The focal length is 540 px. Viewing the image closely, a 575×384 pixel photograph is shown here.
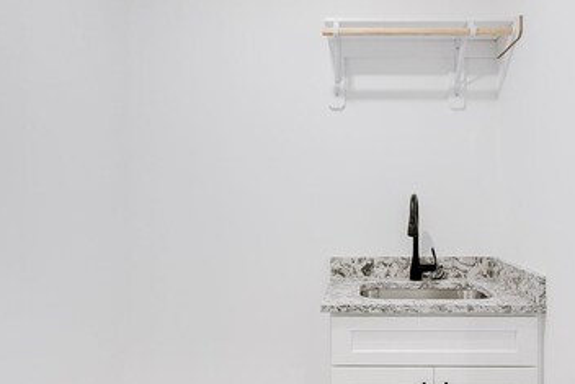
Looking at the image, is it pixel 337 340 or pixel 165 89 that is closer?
pixel 337 340

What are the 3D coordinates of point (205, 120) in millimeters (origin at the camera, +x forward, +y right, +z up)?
(2670, -381, 340)

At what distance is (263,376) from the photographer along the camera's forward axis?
2594 mm

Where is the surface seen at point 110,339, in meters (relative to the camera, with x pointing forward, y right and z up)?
(2.55, -0.79, -0.68)

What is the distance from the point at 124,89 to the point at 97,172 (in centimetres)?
49

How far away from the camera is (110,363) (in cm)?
255

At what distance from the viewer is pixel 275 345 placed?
8.51 feet

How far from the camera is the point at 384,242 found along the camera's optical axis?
2.54 metres

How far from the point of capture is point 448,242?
2.50 meters

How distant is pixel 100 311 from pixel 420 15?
198cm

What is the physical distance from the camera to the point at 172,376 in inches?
105

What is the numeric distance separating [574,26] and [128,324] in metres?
2.30

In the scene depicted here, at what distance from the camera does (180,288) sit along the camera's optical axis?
2666 mm

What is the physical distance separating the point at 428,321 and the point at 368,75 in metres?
1.23

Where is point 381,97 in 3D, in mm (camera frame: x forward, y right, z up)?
(2546, 455, 450)

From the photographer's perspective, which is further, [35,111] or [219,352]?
[219,352]

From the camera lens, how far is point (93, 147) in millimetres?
2423

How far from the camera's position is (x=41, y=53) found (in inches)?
81.5

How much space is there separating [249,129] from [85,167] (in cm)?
73

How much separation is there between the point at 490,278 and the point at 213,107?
155 centimetres

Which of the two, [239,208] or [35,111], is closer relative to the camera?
[35,111]
